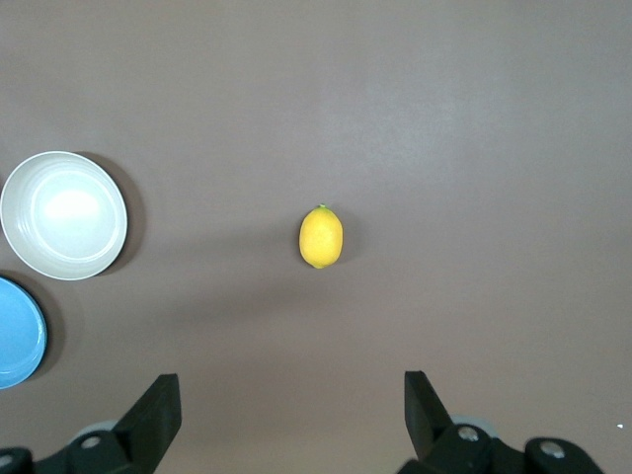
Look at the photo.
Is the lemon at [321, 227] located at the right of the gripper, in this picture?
Yep.
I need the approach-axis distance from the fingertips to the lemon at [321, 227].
Around 373 millimeters.
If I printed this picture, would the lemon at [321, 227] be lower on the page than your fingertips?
Nope.
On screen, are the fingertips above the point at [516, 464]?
Yep.
